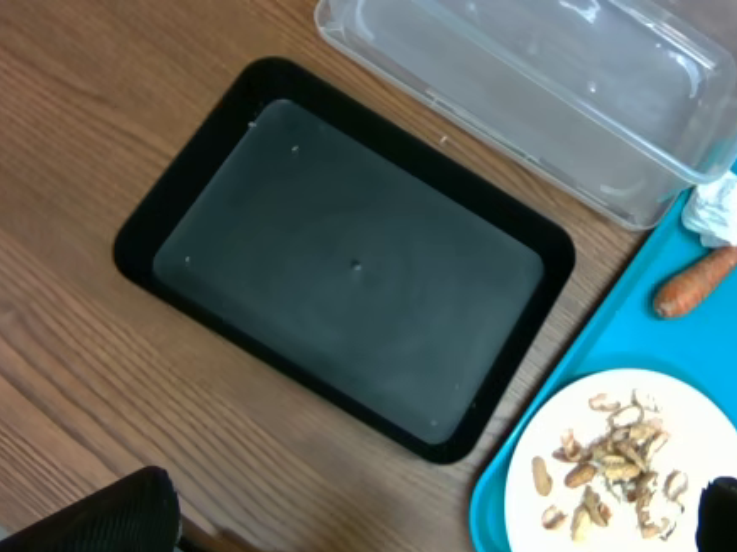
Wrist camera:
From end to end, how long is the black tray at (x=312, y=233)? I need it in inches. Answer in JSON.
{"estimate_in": 11}
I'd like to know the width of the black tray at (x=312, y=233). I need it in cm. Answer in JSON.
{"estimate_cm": 19}
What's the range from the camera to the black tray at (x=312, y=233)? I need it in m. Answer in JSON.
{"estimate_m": 0.40}
